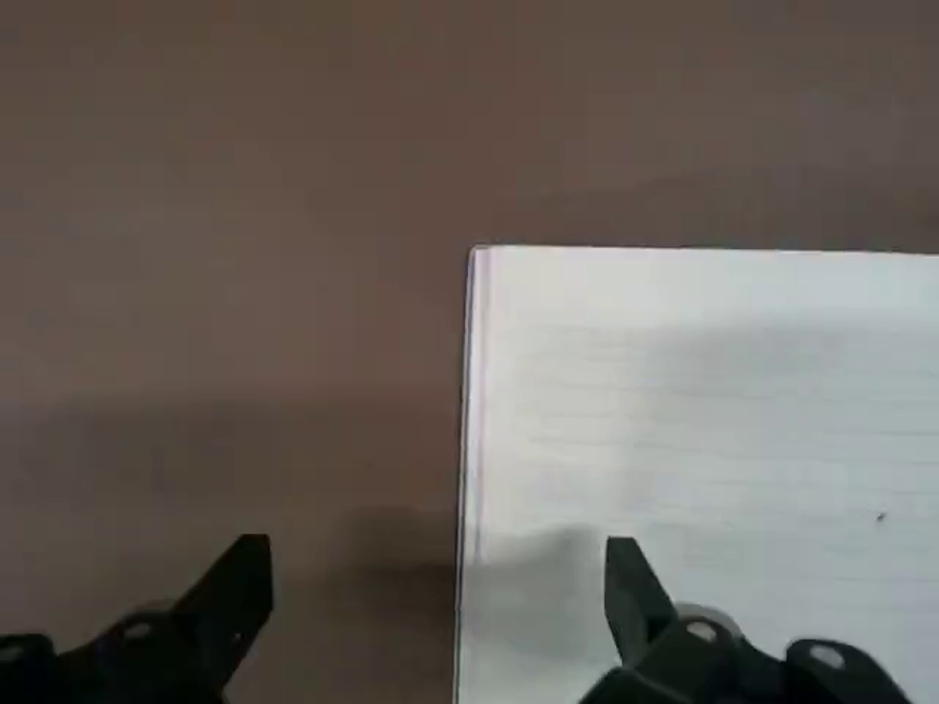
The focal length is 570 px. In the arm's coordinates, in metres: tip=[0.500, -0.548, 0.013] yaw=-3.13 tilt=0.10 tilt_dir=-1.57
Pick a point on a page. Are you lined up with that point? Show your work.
Page: pixel (704, 439)
Going straight down, the gripper lands at: (446, 521)
Gap right in the image ≈ 0.077 m
Gap up in the image ≈ 0.026 m
Image right, in the arm's axes = (cos(yaw), sin(yaw)) = (cos(-3.13), sin(-3.13)) = (-1.000, -0.012)
Image up, in the arm's axes = (-sin(yaw), cos(yaw)) = (0.012, -1.000)
Move = gap right × image right + gap up × image up = 0.077 × (-1.000, -0.012) + 0.026 × (0.012, -1.000) = (-0.077, -0.027) m
Target = tip + move = (0.500, -0.548) + (-0.077, -0.027) = (0.423, -0.575) m
Length of the move = √((-0.077)² + (-0.027)²) = 0.082 m
Lined up (within 0.02 m)? 0.082 ≥ 0.02, so no
